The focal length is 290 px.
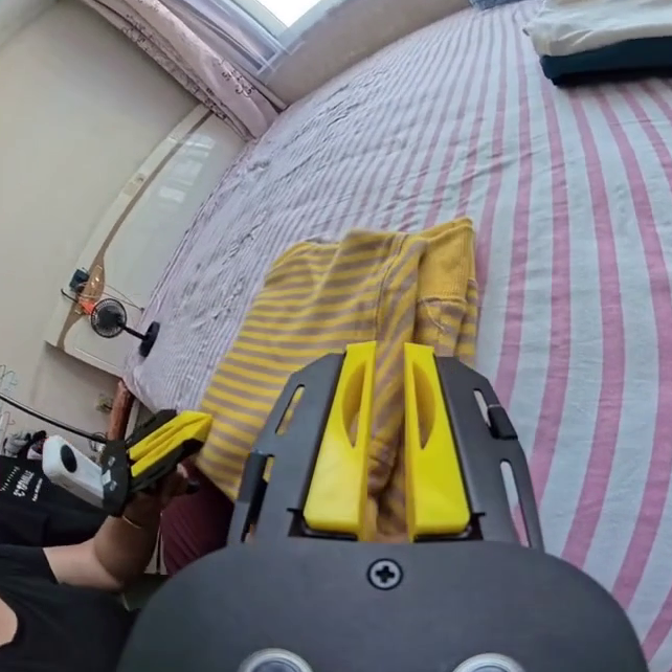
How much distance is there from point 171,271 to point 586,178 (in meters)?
2.373

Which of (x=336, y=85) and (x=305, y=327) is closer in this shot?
(x=305, y=327)

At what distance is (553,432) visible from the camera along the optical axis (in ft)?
0.576

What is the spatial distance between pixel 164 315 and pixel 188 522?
4.189 ft

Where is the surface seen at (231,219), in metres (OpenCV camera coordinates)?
(-0.547, -0.591, 1.412)

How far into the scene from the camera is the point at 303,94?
2.165 meters

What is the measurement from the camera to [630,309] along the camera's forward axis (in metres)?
0.157

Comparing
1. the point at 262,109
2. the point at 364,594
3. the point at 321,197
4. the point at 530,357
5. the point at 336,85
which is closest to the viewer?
the point at 364,594

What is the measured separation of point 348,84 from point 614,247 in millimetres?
1786

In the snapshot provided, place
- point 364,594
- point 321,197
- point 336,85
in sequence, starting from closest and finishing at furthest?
point 364,594 → point 321,197 → point 336,85

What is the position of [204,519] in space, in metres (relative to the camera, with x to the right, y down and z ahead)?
(-0.370, 0.476, 0.658)

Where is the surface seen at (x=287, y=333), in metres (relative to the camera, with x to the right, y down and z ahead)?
(-0.071, -0.004, 0.424)

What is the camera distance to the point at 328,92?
154.7cm

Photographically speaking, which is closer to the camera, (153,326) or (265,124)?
(153,326)

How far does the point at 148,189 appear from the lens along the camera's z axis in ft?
6.747

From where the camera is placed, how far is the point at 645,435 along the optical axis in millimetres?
119

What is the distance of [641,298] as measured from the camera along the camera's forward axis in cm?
15.2

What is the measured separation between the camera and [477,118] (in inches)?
16.58

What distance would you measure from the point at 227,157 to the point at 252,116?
45.1cm

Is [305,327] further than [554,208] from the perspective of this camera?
Yes

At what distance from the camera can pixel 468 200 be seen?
0.355m

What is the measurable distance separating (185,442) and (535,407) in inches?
15.69

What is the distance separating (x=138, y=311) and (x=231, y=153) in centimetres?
169.3
